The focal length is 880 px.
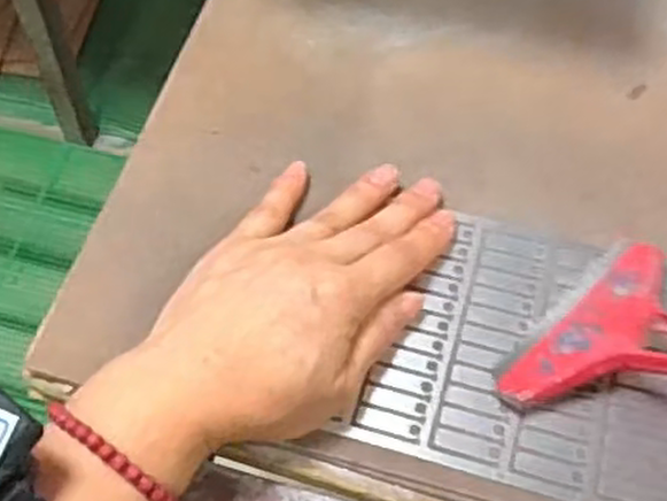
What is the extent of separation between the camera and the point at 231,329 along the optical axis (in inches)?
13.26

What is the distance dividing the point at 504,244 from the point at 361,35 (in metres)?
0.150

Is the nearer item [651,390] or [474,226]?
[651,390]

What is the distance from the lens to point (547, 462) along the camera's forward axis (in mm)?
353

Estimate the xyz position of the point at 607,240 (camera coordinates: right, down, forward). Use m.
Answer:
(0.124, -0.004, 0.409)

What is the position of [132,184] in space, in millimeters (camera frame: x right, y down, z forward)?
(-98, -32, 423)

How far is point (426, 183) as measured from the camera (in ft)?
1.363

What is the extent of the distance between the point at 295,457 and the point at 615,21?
0.296 m

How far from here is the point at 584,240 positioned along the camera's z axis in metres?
0.409

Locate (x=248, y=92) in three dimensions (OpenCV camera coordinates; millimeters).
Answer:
(-45, -83, 460)

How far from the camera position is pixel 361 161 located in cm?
43.6

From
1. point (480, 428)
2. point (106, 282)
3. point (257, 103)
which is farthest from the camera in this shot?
point (257, 103)

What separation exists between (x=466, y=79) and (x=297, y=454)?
21.7cm

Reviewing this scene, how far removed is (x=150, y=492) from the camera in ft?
0.995

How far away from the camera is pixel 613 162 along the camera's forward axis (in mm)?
435

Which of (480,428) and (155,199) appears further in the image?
(155,199)

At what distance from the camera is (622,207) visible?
1.380 ft

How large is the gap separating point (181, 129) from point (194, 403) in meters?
0.174

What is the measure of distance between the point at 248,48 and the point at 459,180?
13.9 centimetres

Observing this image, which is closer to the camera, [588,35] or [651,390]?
[651,390]

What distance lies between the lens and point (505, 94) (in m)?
0.455

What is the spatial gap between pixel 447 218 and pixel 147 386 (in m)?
0.163

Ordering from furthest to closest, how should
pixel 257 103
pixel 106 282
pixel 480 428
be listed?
1. pixel 257 103
2. pixel 106 282
3. pixel 480 428
